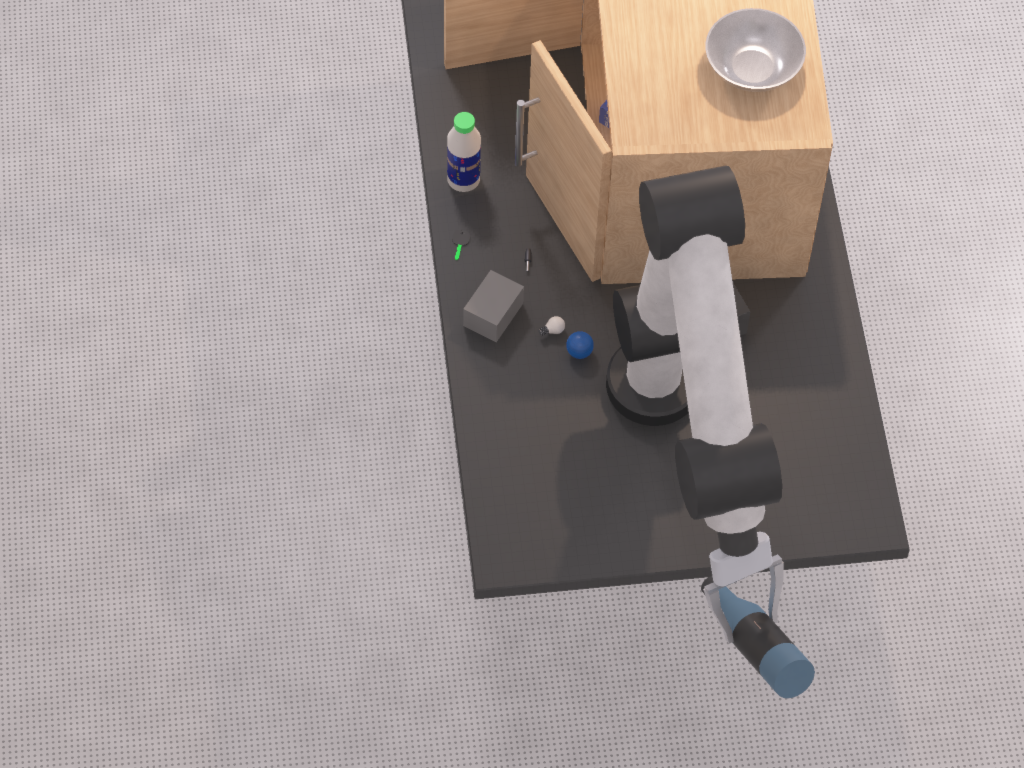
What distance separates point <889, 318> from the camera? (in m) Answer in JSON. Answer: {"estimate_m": 5.01}
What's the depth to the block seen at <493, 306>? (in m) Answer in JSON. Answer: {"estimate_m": 4.15}
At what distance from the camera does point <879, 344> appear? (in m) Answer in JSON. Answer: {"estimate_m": 4.98}
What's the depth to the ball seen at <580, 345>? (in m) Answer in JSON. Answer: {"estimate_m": 4.13}
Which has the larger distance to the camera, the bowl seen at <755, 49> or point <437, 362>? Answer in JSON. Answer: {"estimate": "point <437, 362>"}
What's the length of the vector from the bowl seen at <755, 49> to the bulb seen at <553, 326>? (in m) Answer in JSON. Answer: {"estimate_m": 0.50}
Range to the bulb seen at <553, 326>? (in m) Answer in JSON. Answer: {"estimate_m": 4.16}
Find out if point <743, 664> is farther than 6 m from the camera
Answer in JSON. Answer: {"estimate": false}
